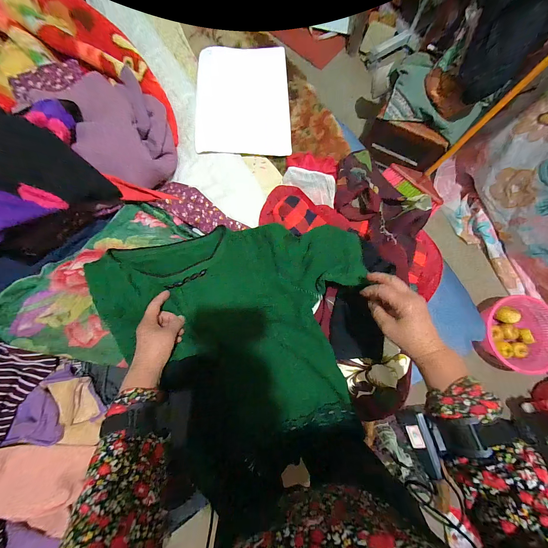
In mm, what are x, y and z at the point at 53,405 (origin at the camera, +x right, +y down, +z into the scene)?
(-375, 223, 409)

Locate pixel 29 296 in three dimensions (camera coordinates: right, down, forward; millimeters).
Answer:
(-391, 36, 384)

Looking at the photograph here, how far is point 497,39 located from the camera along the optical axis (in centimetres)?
69.5

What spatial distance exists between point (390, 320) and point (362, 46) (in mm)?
1733

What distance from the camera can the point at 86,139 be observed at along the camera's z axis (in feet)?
1.46

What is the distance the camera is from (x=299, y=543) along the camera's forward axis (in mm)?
209

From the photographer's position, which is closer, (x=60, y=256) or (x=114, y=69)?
(x=60, y=256)

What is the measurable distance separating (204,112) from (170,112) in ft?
0.25

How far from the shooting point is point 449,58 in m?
0.82

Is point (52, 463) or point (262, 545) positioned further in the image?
point (52, 463)

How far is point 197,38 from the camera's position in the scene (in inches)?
24.88

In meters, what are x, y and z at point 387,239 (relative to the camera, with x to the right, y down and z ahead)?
(0.221, -0.068, 0.468)

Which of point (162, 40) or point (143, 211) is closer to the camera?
point (143, 211)

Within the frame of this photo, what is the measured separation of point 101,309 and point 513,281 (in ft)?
5.39

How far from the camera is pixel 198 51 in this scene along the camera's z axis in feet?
2.05

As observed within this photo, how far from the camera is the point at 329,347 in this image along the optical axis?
0.45 metres

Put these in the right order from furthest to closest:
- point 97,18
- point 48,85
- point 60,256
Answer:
point 97,18 > point 48,85 > point 60,256

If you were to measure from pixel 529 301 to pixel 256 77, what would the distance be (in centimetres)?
141.0

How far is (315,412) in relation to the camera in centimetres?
45.9

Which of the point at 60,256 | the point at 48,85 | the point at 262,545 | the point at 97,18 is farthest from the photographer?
the point at 97,18

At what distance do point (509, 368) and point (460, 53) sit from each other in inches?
48.20

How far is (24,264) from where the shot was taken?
0.47 meters

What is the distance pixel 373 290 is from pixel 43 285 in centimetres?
52.5
